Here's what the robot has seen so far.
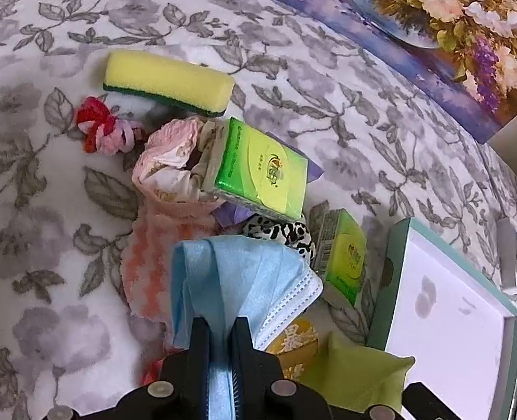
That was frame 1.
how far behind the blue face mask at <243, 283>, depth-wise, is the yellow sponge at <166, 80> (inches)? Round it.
3 in
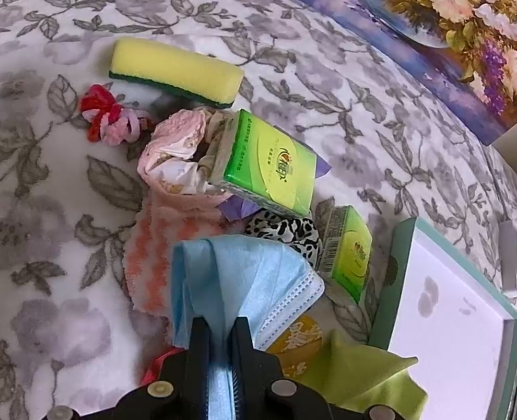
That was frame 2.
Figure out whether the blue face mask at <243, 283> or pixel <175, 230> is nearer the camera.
The blue face mask at <243, 283>
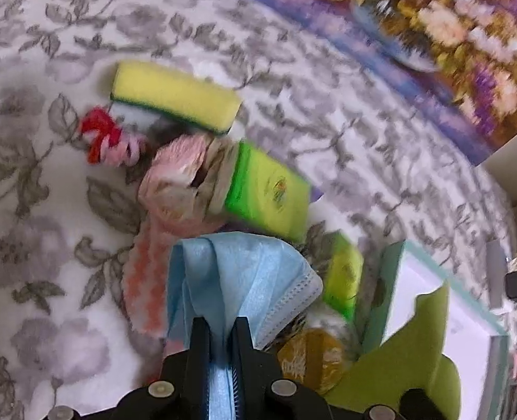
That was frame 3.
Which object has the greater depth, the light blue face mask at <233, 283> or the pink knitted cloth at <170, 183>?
The pink knitted cloth
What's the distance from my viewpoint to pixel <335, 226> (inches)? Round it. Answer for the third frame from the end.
9 in
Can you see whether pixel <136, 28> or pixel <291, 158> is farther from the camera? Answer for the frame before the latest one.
Pixel <136, 28>
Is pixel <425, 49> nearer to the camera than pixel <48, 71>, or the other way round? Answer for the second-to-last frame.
Pixel <48, 71>
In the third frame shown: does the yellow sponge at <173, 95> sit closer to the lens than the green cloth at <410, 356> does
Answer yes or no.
No
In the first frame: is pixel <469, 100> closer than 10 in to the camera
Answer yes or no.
No
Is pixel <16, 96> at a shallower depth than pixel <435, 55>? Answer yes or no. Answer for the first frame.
Yes
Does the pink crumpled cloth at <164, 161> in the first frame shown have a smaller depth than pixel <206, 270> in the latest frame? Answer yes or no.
No
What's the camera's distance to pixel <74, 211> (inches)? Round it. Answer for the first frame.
8 in
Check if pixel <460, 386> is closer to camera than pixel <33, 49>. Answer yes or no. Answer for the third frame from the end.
No
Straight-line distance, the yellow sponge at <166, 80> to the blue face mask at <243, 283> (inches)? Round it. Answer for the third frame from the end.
6 in
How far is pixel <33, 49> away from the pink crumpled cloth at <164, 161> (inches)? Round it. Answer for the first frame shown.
8 in
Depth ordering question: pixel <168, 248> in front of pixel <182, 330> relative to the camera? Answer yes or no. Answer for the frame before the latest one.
No
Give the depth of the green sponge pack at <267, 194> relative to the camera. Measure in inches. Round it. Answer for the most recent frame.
8 in
